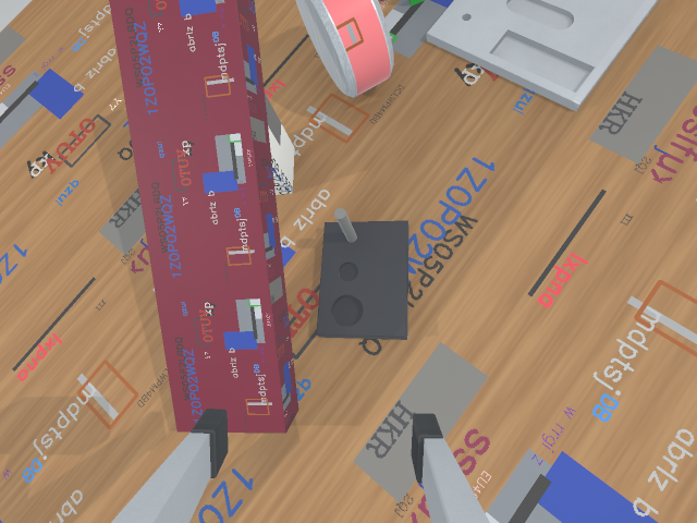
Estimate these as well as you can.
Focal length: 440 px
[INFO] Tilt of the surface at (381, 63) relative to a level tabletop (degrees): 89°
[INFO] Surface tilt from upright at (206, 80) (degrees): 63°
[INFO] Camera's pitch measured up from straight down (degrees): 20°
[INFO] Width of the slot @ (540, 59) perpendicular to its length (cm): 2 centimeters
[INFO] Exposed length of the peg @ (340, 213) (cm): 4 centimeters
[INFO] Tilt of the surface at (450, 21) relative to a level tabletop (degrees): 0°
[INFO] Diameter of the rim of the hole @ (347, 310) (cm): 2 centimeters
